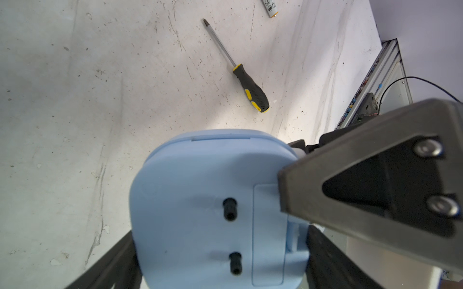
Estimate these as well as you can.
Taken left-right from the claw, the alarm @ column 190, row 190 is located 0.6 inches left.
